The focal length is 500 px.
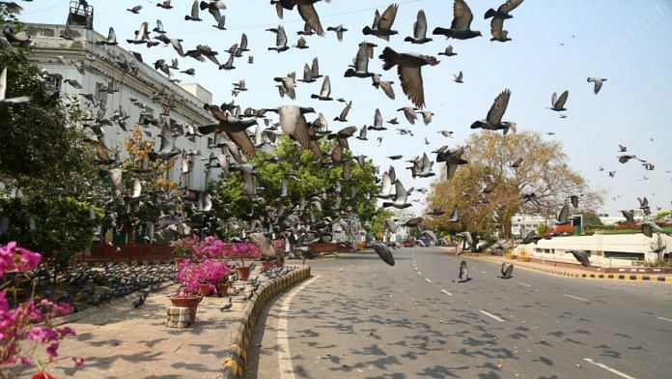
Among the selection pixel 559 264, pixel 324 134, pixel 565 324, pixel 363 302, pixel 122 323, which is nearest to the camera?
pixel 324 134

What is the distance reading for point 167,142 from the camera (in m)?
6.41

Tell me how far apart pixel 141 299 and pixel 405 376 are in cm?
541

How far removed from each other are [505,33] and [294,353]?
15.2ft

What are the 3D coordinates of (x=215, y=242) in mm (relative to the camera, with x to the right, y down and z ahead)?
(-3107, 1360, 12984)

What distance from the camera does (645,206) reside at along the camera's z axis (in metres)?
9.35

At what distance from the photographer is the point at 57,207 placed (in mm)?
10859

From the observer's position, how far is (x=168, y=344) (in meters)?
5.87

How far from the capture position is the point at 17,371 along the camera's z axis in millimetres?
4594

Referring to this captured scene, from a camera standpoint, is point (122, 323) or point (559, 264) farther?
point (559, 264)

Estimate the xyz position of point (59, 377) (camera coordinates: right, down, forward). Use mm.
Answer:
(-2474, 1679, 4492)

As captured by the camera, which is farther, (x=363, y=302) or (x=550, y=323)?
(x=363, y=302)

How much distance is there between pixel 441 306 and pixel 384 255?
17.5 ft

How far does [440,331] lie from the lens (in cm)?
786

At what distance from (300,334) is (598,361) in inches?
156

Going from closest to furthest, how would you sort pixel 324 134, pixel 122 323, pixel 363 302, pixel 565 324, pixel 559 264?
pixel 324 134, pixel 122 323, pixel 565 324, pixel 363 302, pixel 559 264

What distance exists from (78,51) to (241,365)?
846 inches

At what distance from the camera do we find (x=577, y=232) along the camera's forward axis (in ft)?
108

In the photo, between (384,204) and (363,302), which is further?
(363,302)

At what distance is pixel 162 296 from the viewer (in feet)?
35.0

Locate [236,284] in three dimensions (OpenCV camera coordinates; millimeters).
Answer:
(-2561, 2437, 12875)

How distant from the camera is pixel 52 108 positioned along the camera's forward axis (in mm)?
9695

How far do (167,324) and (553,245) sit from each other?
103 ft
